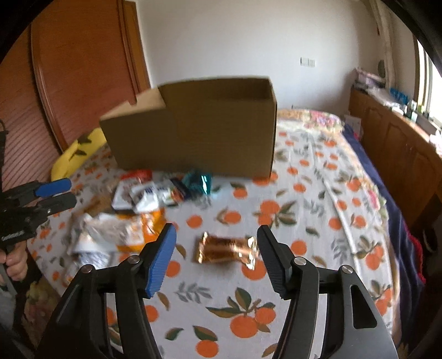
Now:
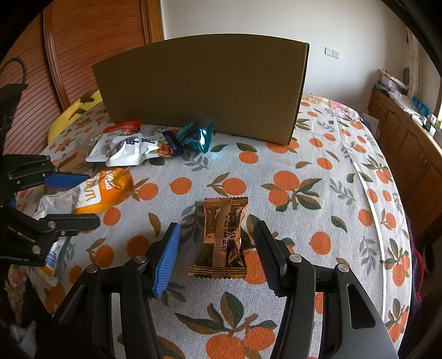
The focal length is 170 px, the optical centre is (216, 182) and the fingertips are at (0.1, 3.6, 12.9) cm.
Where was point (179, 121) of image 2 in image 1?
[181, 167]
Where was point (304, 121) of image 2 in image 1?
[282, 152]
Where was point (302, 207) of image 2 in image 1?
[283, 225]
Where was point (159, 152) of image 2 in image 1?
[173, 197]
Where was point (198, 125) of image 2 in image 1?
[199, 172]
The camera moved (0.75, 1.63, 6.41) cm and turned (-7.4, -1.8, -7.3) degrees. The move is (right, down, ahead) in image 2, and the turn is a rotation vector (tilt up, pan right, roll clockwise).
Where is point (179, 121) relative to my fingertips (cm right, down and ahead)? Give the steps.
Same point in image 1: (181, 167)
Lens distortion: too large to triangulate
Depth by eye ≈ 21.4 cm
Right of the camera ≈ -4.9 cm
Down from the camera ≈ -8.2 cm
Offset = (right, down, depth) - fingertips = (-4.9, -8.2, 21.4) - (0.1, 3.6, 12.9) = (-5.0, -11.8, 8.5) cm
Between the fingers? no
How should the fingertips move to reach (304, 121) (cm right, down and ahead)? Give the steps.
Same point in image 1: (282, 152)
Lens distortion: too large to triangulate
Depth by eye ≈ 23.3 cm
Right of the camera ≈ 14.0 cm
Down from the camera ≈ -9.8 cm
Offset = (right, down, depth) - fingertips = (14.0, -9.8, 23.3) - (0.1, 3.6, 12.9) = (13.9, -13.4, 10.4) cm
Between the fingers? no
